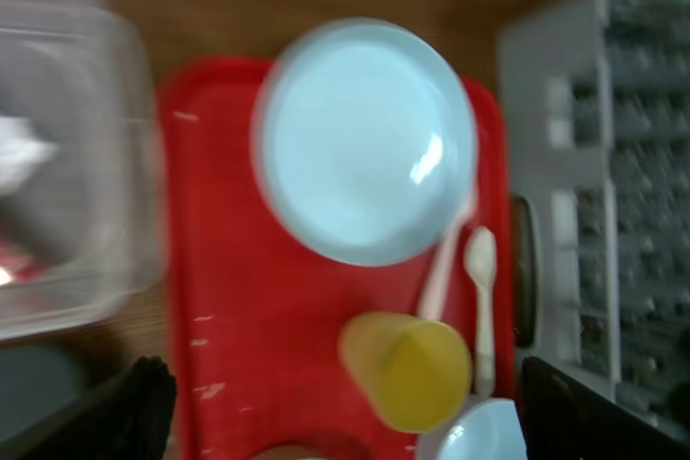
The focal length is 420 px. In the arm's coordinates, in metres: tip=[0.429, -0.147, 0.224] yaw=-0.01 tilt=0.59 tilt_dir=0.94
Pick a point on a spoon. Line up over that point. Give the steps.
Spoon: at (479, 253)
Spot straight below the gripper: (232, 278)
Error right in the image ≈ 0.221 m
Error up in the image ≈ 0.017 m
Image right, in the arm's axes = (cos(yaw), sin(yaw)) = (cos(-0.01), sin(-0.01)) = (1.000, -0.010)
Image up, in the arm's axes = (-sin(yaw), cos(yaw)) = (0.010, 1.000)
Move = error right × image right + error up × image up = 0.221 × (1.000, -0.010) + 0.017 × (0.010, 1.000) = (0.221, 0.015) m
Goal = tip + move = (0.429, -0.147) + (0.221, 0.015) = (0.650, -0.132) m
Distance to move = √(0.221² + 0.015²) = 0.222 m
Already lined up (within 0.02 m)? 0.222 ≥ 0.02, so no
